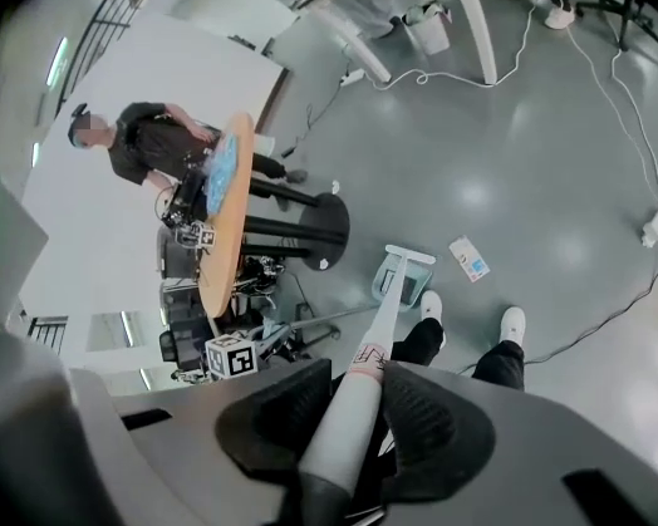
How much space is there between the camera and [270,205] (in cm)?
203.4

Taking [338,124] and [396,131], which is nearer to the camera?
[396,131]

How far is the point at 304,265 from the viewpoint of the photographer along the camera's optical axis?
5.203 feet

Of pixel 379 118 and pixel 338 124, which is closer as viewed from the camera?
pixel 379 118

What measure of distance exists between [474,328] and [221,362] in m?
0.951

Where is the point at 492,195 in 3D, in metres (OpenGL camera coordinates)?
(0.717, 0.310, -0.635)

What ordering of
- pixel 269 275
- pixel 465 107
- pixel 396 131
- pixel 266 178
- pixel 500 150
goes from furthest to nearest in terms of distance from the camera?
pixel 266 178, pixel 269 275, pixel 396 131, pixel 465 107, pixel 500 150

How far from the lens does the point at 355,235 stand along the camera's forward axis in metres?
1.203

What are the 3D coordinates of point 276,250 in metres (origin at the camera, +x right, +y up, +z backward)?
(-0.378, 0.091, -1.370)

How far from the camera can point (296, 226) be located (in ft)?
3.310

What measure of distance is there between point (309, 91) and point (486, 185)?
81.53 inches

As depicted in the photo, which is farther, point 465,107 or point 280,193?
point 280,193

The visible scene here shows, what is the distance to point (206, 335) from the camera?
6.384 feet

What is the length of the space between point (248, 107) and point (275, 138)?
0.935 metres

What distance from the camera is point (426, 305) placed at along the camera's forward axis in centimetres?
79.1

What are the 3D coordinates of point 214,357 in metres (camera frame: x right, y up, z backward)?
(-0.240, -0.190, -0.344)

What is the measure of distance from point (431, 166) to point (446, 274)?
1.864ft

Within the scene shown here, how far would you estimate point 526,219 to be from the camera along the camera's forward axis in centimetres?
53.4

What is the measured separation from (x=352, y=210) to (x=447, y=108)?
0.841 metres

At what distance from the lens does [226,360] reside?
1.071ft

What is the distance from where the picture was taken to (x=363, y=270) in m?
1.155

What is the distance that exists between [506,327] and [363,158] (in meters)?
1.232

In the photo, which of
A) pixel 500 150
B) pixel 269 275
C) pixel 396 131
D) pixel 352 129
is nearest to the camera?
pixel 500 150
